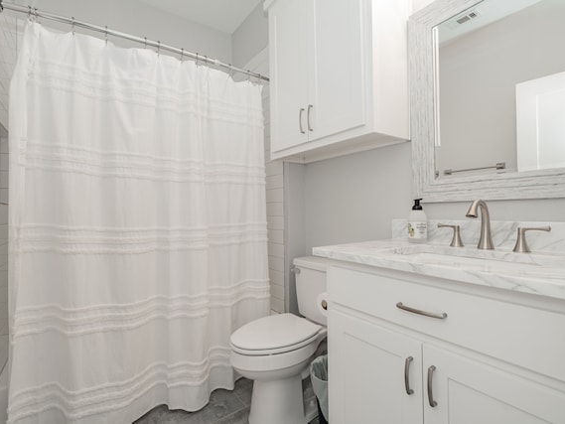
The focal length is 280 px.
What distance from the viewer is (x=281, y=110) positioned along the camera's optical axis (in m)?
1.63

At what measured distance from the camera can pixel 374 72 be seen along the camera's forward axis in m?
1.16

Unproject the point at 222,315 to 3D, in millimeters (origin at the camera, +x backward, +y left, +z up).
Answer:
(-1658, 353, -612)

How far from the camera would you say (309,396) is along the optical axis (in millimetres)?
1600

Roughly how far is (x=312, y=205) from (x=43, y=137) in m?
1.48

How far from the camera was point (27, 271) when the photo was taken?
1178mm

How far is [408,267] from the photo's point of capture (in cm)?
78

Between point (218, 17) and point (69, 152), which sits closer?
point (69, 152)

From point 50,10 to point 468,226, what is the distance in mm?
2668

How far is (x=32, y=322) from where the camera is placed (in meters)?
1.19

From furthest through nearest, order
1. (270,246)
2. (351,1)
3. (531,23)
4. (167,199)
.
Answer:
1. (270,246)
2. (167,199)
3. (351,1)
4. (531,23)

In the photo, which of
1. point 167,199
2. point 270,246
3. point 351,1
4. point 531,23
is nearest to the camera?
point 531,23

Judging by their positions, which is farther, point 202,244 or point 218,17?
point 218,17

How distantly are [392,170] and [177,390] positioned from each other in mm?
1599

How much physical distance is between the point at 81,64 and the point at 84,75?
5 cm

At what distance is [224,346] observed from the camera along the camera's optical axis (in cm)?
166

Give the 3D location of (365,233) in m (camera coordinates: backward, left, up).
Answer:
(-1.57, -0.47, -0.12)

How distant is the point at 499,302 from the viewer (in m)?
0.64

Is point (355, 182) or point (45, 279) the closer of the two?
point (45, 279)

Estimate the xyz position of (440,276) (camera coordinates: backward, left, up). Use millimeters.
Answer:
(-715, -402, -165)

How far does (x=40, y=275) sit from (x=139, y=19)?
1915mm

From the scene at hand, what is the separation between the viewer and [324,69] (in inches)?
52.8

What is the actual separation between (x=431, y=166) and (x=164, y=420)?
181cm
